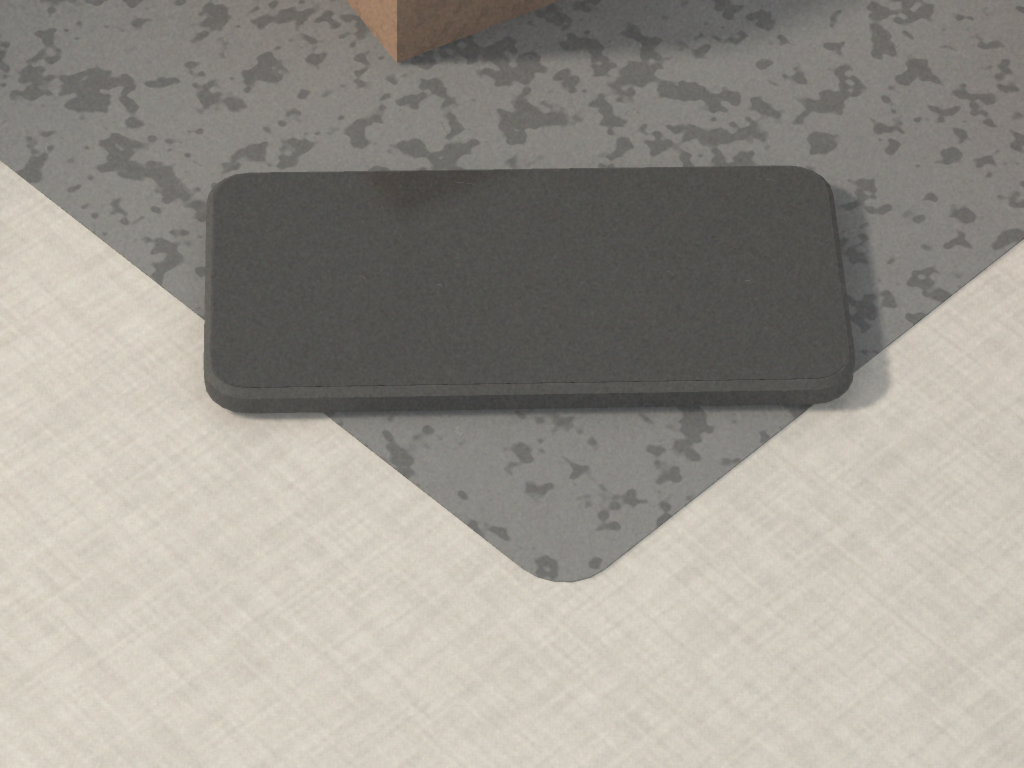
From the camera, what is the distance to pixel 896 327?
887 mm

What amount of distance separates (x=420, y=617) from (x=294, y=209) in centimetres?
11.9

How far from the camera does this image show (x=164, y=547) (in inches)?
33.04

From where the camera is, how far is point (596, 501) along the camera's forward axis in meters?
0.850

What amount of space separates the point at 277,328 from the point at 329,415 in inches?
0.95

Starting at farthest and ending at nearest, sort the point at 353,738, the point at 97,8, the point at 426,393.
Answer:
the point at 97,8, the point at 426,393, the point at 353,738

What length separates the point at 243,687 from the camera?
0.814 metres

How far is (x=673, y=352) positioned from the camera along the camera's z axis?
869mm

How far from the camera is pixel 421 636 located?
824mm

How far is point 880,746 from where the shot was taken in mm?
807

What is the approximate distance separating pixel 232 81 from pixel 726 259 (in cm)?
13.6

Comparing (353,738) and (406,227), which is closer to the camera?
(353,738)

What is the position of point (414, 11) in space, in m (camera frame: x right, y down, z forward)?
(-0.024, -0.091, 0.932)

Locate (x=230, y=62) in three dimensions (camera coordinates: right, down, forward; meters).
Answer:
(-0.070, -0.080, 0.942)

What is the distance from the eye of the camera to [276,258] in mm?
886

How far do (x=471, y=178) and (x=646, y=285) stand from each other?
0.174 ft

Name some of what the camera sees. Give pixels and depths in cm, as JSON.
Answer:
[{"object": "phone", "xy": [524, 289], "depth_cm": 88.1}]
